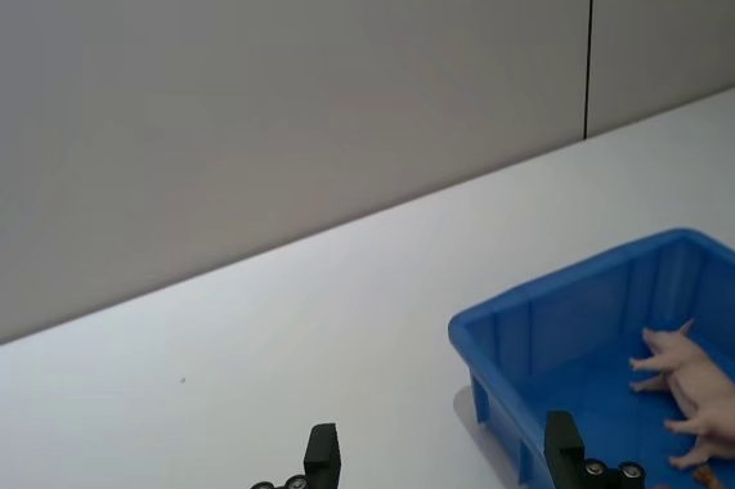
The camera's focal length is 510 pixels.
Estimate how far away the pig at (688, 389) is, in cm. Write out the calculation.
Actual size ≈ 8.0 cm
Edges: (657, 331), (724, 458)
Apparent size = √((724 − 657)² + (458 − 331)²) = 144 px
Depth = focal length × actual size ÷ apparent size = 510 × 8.0 ÷ 144 = 28.3 cm
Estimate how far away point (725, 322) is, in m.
0.305
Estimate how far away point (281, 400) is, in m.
0.334
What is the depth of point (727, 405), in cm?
25.7
